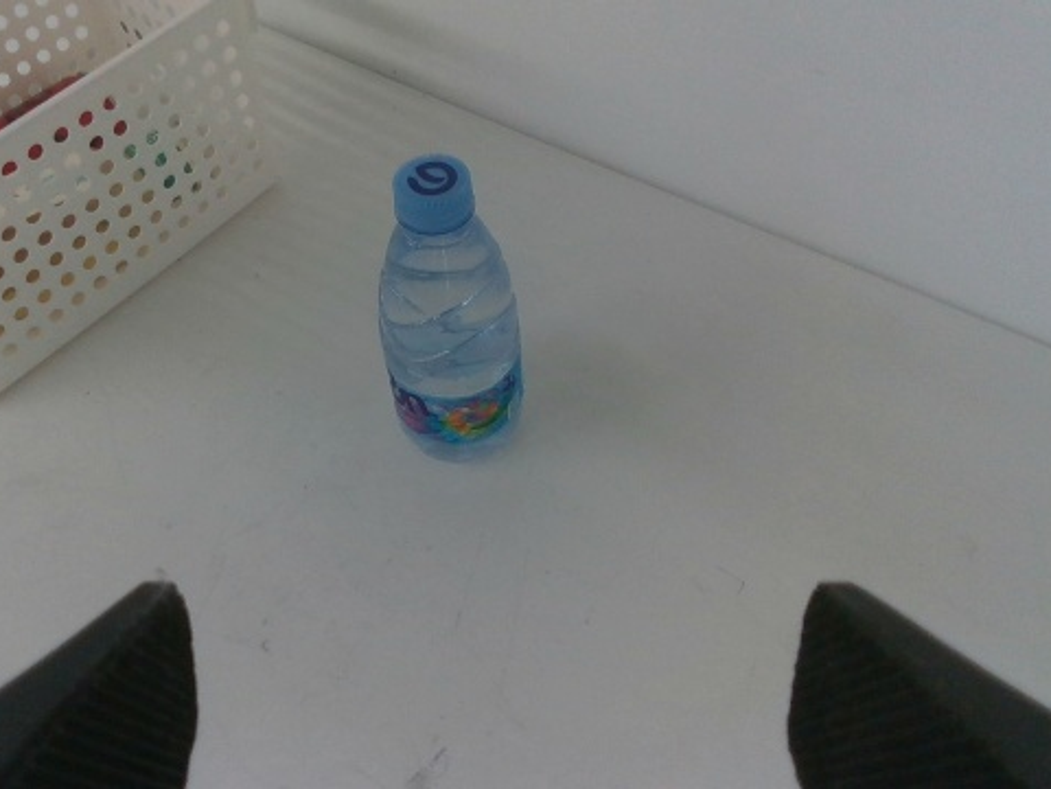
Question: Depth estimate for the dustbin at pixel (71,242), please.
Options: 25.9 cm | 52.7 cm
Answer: 52.7 cm

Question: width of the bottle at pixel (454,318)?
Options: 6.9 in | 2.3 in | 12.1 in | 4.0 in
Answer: 2.3 in

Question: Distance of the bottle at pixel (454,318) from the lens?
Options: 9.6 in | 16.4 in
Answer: 16.4 in

